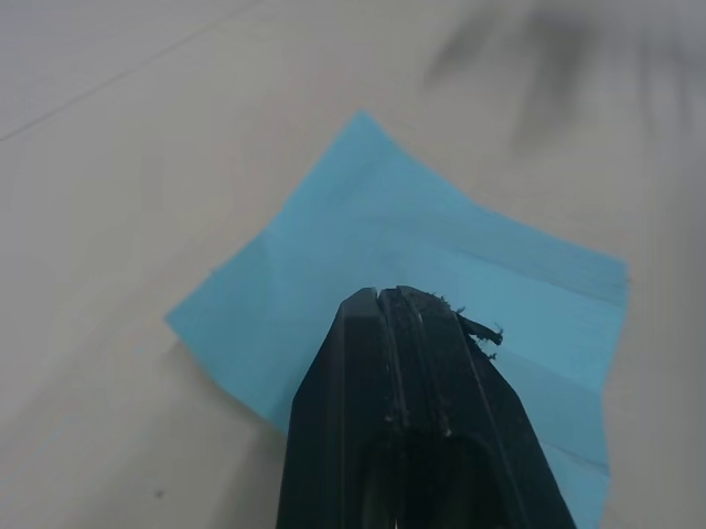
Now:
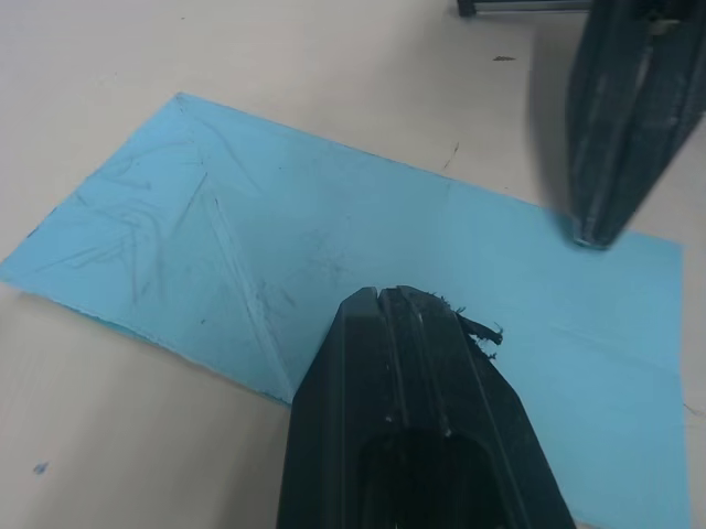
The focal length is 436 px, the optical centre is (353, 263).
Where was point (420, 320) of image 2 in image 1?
on the gripper
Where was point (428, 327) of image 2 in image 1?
on the gripper
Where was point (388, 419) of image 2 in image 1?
on the gripper
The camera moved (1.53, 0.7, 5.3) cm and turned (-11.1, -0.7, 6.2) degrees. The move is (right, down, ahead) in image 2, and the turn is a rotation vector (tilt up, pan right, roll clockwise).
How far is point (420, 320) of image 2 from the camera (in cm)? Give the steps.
In image 1: it moves with the camera, so can't triangulate
Depth ≈ 7.3 cm
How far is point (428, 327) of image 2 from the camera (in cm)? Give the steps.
In image 1: it moves with the camera, so can't triangulate
Depth ≈ 7.2 cm
